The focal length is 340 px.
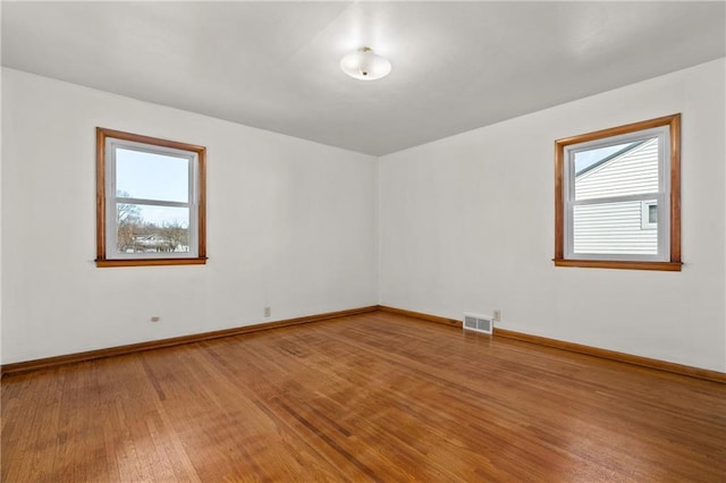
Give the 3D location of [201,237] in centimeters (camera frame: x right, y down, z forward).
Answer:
(-198, -5, 416)

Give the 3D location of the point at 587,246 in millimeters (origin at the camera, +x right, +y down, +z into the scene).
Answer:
(2460, 56, 3730)

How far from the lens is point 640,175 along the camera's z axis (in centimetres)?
338

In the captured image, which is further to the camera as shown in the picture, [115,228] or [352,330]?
[352,330]

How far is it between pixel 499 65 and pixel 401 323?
11.5ft

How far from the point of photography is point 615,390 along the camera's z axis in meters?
2.68

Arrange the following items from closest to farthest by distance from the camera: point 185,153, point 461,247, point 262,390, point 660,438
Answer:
point 660,438
point 262,390
point 185,153
point 461,247

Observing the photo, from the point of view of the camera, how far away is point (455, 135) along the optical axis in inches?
193

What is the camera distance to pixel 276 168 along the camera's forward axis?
15.9 ft

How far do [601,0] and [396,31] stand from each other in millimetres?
1325

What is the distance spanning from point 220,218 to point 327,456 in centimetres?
330

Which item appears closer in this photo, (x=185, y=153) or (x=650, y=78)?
(x=650, y=78)

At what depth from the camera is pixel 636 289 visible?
330 cm

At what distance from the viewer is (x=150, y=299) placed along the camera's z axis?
378 centimetres

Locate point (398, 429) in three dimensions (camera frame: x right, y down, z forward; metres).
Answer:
(0.22, 1.17, 2.12)

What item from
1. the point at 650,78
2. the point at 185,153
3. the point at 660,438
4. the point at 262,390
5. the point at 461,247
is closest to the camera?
the point at 660,438

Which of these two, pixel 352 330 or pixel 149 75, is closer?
pixel 149 75

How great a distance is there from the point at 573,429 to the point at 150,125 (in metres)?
4.74

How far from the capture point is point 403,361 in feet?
11.1

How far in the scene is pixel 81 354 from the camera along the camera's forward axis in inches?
133

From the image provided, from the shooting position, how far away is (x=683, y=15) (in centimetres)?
232

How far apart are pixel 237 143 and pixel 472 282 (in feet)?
12.0

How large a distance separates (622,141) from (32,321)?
599cm
